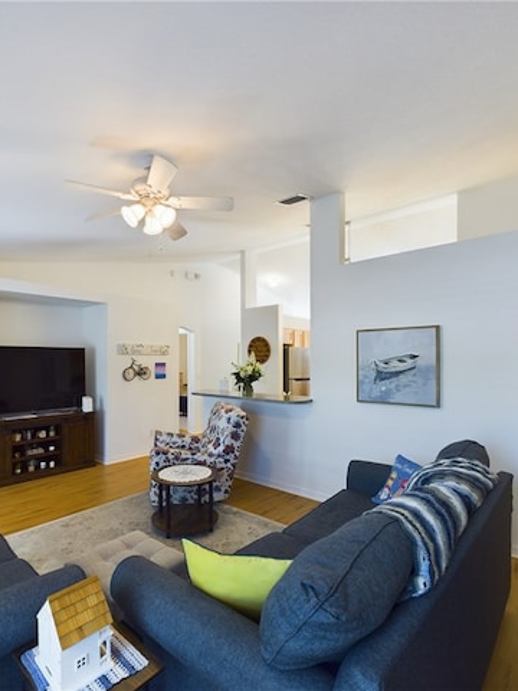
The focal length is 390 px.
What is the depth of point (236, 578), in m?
1.249
